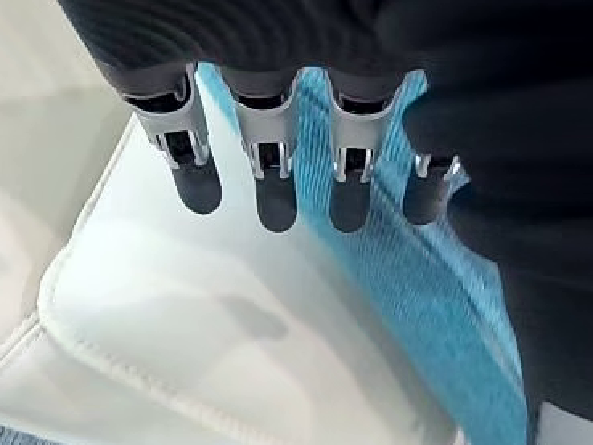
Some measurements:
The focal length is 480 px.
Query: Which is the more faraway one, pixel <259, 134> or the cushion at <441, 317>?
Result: the cushion at <441, 317>
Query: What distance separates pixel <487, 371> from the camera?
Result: about 0.205m
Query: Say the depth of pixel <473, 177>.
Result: about 0.064m
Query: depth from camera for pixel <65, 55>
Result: about 0.268m
